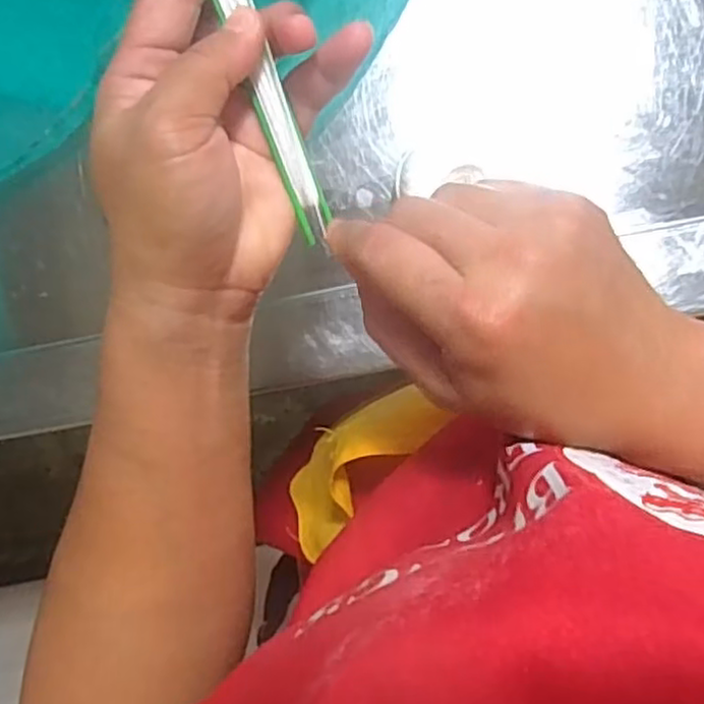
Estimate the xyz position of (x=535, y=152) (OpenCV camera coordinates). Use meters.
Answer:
(0.112, -0.122, 0.428)

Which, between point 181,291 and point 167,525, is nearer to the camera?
point 181,291

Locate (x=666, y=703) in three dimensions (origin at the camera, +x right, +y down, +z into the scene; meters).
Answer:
(0.060, 0.066, 0.144)

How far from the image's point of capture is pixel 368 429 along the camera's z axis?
1.113 feet

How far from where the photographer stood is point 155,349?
9.83 inches

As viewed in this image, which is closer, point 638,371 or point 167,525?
point 638,371

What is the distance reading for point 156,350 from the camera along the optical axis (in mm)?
250

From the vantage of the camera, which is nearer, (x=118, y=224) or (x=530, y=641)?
(x=530, y=641)

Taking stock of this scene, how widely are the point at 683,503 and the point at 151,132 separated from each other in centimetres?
18.7

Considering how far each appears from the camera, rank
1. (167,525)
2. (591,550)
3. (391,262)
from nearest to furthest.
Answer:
(591,550) < (391,262) < (167,525)

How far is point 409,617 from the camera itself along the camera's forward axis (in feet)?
0.577

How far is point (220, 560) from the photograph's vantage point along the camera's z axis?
297mm

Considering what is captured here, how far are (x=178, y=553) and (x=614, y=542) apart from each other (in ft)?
0.565

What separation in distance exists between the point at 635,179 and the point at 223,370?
0.926 feet

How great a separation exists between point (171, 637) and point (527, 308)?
188mm

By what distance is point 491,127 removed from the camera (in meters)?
0.431

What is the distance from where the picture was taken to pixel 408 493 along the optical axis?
0.305 metres

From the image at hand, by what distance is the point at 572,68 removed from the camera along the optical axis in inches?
16.76

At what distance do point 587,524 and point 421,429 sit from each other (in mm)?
157

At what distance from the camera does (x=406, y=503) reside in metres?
0.304

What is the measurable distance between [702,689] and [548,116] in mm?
357

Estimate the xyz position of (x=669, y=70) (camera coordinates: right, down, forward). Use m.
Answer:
(0.189, -0.168, 0.415)

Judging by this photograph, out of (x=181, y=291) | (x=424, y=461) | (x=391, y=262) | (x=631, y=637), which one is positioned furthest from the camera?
(x=424, y=461)
